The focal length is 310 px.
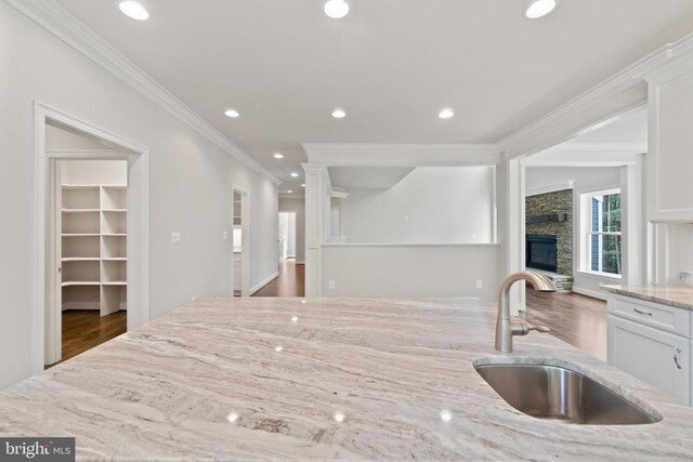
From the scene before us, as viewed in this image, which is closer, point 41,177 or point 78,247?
point 41,177

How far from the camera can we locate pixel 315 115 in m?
3.38

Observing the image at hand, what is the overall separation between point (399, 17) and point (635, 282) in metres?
5.33

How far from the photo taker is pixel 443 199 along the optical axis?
7.35 metres

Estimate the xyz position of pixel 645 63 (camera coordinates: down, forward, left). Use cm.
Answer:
(-121, 225, -215)

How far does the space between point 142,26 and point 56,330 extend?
2.70 metres

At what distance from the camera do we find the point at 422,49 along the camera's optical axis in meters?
2.15

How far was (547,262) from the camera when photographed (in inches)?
265

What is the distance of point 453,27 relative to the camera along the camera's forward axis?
1920mm

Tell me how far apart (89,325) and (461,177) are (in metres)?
7.10

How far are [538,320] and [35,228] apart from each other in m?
5.11

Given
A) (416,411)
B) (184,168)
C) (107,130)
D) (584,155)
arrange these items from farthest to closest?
(584,155) → (184,168) → (107,130) → (416,411)

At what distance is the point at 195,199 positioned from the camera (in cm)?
358

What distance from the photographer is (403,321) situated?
4.41ft

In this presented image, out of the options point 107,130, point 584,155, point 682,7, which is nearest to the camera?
point 682,7

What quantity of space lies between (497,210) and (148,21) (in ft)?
15.2

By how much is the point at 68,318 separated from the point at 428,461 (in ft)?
17.4

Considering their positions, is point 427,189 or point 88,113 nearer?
point 88,113

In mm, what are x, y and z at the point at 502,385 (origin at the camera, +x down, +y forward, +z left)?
(481, 975, -486)

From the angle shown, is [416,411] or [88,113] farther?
[88,113]

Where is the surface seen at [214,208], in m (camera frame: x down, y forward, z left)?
(-0.30, 4.14, 1.74)

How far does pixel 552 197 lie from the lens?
6551mm

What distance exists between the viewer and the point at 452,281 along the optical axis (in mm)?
4801
